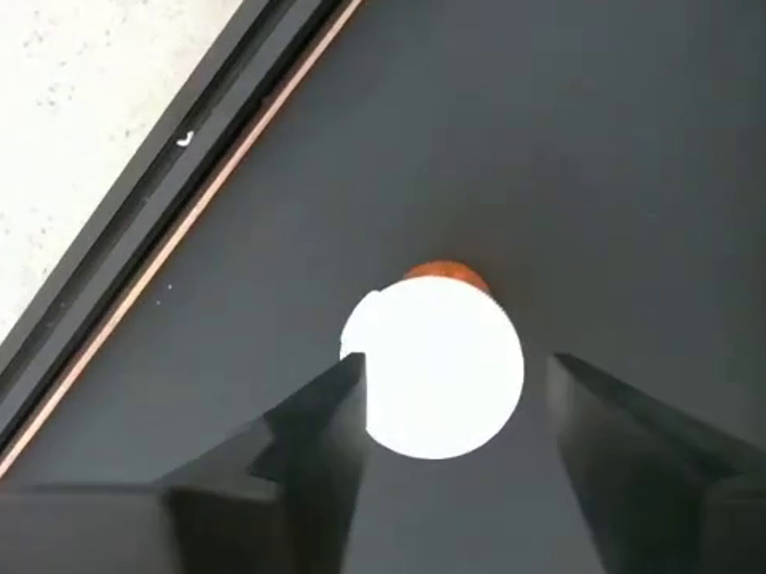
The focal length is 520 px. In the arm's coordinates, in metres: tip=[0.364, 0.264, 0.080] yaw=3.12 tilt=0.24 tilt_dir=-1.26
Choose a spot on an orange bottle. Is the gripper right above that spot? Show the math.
Orange bottle: pixel (433, 365)
Spot straight below the gripper: (455, 376)
Error right in the picture ≈ -0.005 m
Error up in the picture ≈ 0.003 m
Picture right, in the arm's axes = (cos(yaw), sin(yaw)) = (cos(3.12), sin(3.12)) = (-1.000, 0.022)
Picture up, in the arm's axes = (-sin(yaw), cos(yaw)) = (-0.022, -1.000)
Move = error right × picture right + error up × picture up = -0.005 × (-1.000, 0.022) + 0.003 × (-0.022, -1.000) = (0.005, -0.003) m
Target = tip + move = (0.364, 0.264) + (0.005, -0.003) = (0.369, 0.261) m
Length of the move = √(0.005² + (-0.003)²) = 0.006 m
Lined up (within 0.02 m)? 0.006 < 0.02, so yes
